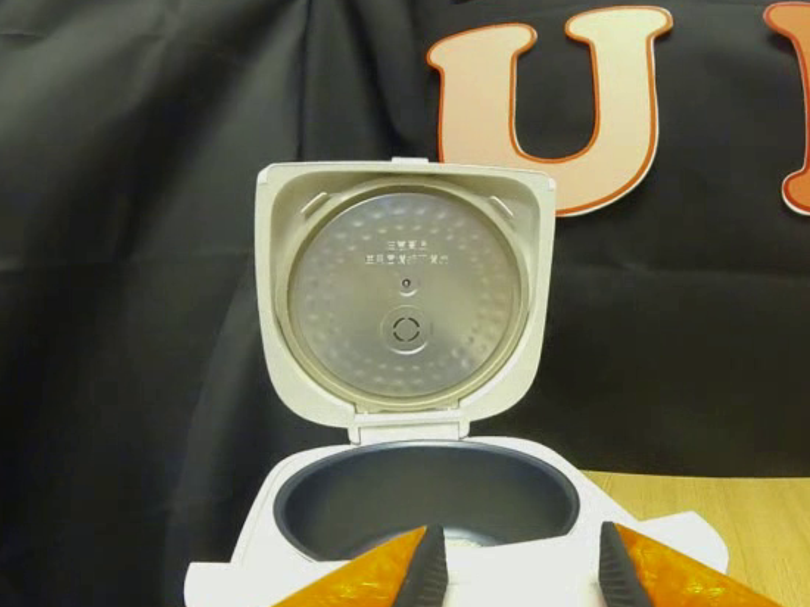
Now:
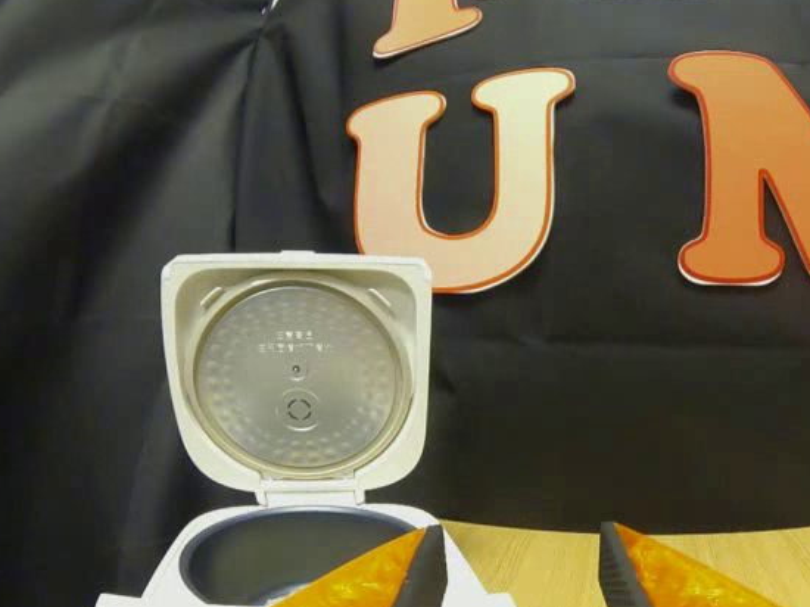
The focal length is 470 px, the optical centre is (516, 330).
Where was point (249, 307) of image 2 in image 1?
[357, 214]
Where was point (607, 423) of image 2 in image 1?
[709, 356]
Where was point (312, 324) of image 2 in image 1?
[428, 233]
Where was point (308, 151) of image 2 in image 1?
[379, 86]
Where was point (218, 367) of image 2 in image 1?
[317, 282]
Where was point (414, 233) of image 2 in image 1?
[508, 157]
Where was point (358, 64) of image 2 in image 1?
[433, 1]
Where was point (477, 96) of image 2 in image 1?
[571, 28]
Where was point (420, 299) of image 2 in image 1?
[544, 210]
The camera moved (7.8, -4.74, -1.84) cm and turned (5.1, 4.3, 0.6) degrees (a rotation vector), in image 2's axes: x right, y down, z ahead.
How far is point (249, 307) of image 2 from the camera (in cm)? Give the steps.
Same point in image 1: (357, 214)
Lens distortion: too large to triangulate
Depth by eye ≈ 35.3 cm
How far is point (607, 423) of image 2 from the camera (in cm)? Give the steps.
Same point in image 1: (709, 356)
Lens distortion: too large to triangulate
Depth by eye ≈ 54.2 cm
